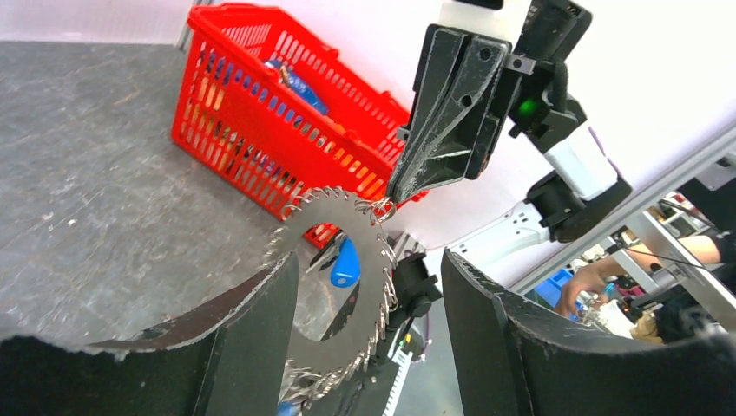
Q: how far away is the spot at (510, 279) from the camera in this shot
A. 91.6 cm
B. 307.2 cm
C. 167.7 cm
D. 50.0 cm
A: A
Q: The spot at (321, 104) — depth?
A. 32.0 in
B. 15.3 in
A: A
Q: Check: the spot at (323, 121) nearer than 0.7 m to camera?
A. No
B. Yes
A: B
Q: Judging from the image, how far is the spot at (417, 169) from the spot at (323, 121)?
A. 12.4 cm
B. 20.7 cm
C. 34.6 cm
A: C
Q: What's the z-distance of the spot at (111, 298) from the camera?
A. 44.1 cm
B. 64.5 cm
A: A
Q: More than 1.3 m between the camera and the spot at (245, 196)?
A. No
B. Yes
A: A
